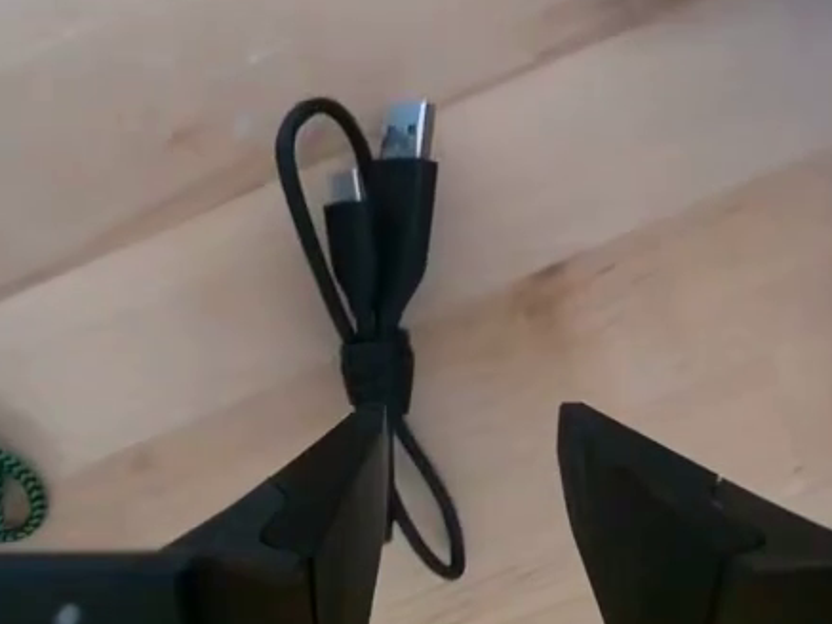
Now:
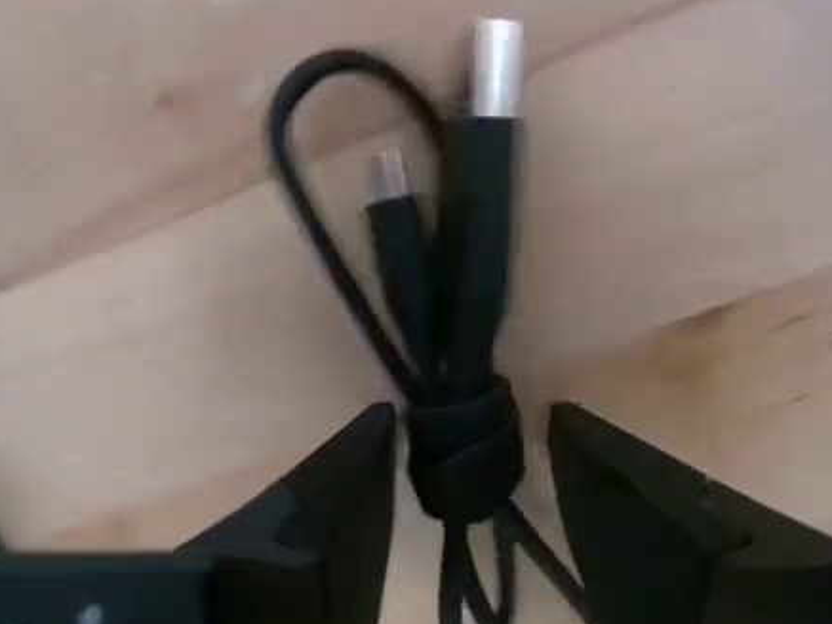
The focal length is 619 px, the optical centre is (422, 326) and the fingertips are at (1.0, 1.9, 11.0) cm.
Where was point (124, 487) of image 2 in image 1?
[135, 429]
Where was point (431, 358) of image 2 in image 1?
[368, 314]
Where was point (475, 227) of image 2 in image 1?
[405, 230]
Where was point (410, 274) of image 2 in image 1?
[361, 255]
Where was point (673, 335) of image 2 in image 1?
[527, 285]
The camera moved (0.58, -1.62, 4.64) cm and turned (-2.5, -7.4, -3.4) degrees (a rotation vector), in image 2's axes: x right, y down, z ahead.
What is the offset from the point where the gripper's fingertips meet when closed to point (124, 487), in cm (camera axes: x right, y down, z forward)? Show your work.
Match in image 1: (135, 429)
Lens distortion: small
Without the rotation = (135, 429) rotated by (2.5, 7.4, 3.4) degrees = (224, 383)
Disparity in y = 383 - 487 = -104 px
Pixels from centre = 383 - 326 = 57 px
Depth = (focal length * move down - pixels from centre * move ahead) / disparity = (619 * (-1.62) - 57 * 4.64) / (-104) = (-1002.78 - 264.48) / (-104) = -1267.26 / (-104) = 12.2 cm
Right of the camera = (x - centre x) * depth / focal length = (124 - 422) * 12.2 / 619 = -5.9 cm
Down from the camera = (y - centre y) * depth / focal length = (487 - 326) * 12.2 / 619 = 3.2 cm
From the fingertips = (right, down, depth) - fingertips = (-5.9, 3.2, 12.2) - (1.0, 1.9, 11.0) = (-6.9, 1.3, 1.2) cm
Between the fingers? no
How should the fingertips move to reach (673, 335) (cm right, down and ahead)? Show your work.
Match in image 1: (527, 285)
Lens distortion: small
Without the rotation = (527, 285) rotated by (2.5, 7.4, 3.4) degrees = (615, 265)
Disparity in y = 265 - 335 = -70 px
Pixels from centre = 265 - 326 = -61 px
Depth = (focal length * move down - pixels from centre * move ahead) / disparity = (619 * (-1.62) - (-61) * 4.64) / (-70) = (-1002.78 - (-283.04)) / (-70) = -719.74 / (-70) = 10.3 cm
Right of the camera = (x - centre x) * depth / focal length = (673 - 422) * 10.3 / 619 = 4.2 cm
Down from the camera = (y - centre y) * depth / focal length = (335 - 326) * 10.3 / 619 = 0.1 cm
From the fingertips = (right, down, depth) - fingertips = (4.2, 0.1, 10.3) - (1.0, 1.9, 11.0) = (3.2, -1.8, -0.7) cm
Between the fingers? no
